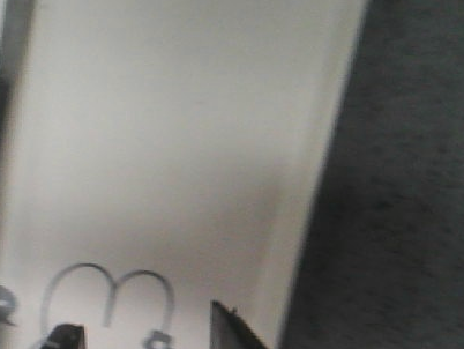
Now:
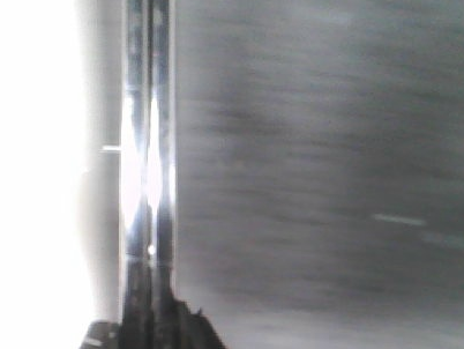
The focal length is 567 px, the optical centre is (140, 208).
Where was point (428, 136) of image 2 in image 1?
out of view
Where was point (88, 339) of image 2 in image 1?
on the gripper
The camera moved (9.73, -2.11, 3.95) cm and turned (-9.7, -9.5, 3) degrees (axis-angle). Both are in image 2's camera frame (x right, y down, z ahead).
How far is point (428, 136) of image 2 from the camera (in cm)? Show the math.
Match in image 1: out of view, so can't triangulate
Depth ~ 14.9 cm
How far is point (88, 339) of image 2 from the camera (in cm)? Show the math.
Match in image 1: it moves with the camera, so can't triangulate
Depth ~ 10.4 cm
